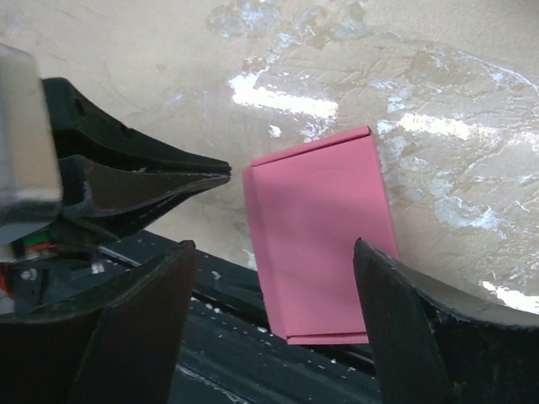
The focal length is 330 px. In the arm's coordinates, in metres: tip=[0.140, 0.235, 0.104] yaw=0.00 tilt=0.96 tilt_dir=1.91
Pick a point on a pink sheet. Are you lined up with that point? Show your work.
Pink sheet: at (315, 195)
Where the gripper would land, going straight down: (319, 236)
Offset right in the image ≈ -0.002 m
Offset up in the image ≈ 0.025 m
Image right, in the arm's axes = (cos(yaw), sin(yaw)) = (cos(0.00), sin(0.00)) = (1.000, 0.000)
Image up, in the arm's axes = (-sin(yaw), cos(yaw)) = (0.000, 1.000)
Move = offset right × image right + offset up × image up = -0.002 × (1.000, 0.000) + 0.025 × (0.000, 1.000) = (-0.002, 0.025) m
New position = tip + move = (0.140, 0.235) + (-0.002, 0.025) = (0.138, 0.260) m
Distance to move = √((-0.002)² + 0.025²) = 0.025 m
Lined up (within 0.02 m)? 0.025 ≥ 0.02, so no
